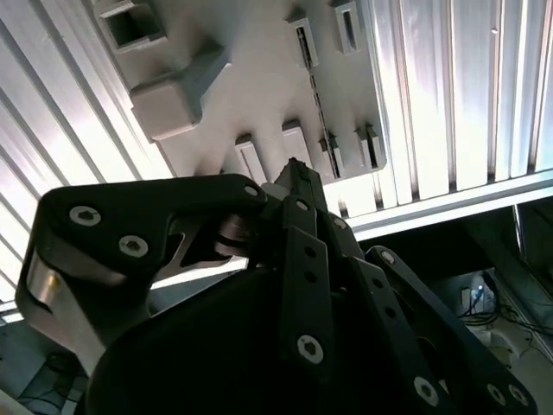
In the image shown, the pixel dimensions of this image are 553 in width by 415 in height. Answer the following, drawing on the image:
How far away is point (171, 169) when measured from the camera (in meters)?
0.355

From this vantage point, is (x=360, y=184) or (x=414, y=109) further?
(x=360, y=184)

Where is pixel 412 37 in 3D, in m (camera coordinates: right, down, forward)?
(0.115, -0.140, 0.285)

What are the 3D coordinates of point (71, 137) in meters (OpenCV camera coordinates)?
(-0.203, -0.066, 0.336)

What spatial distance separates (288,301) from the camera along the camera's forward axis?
0.244 ft

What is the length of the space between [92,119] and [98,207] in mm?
294

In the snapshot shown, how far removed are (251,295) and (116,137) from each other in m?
0.309

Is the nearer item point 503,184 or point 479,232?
point 503,184

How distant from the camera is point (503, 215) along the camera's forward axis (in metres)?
1.298

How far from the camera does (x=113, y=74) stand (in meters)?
0.304

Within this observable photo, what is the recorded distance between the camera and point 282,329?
2.63 inches

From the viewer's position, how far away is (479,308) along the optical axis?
45.77 inches

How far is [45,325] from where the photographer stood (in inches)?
3.35

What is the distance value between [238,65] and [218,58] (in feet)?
0.102

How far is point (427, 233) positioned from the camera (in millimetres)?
1308

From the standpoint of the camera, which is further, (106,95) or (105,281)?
(106,95)

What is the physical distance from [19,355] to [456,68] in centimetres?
223.1

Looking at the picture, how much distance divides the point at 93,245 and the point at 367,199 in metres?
0.334

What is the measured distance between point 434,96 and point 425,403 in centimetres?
30.6

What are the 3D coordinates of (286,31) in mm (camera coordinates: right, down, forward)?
(9, -142, 280)

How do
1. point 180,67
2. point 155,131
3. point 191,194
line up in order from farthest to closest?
point 180,67 → point 155,131 → point 191,194

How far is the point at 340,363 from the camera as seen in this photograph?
0.244ft

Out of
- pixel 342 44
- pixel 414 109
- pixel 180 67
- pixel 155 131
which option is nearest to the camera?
pixel 155 131
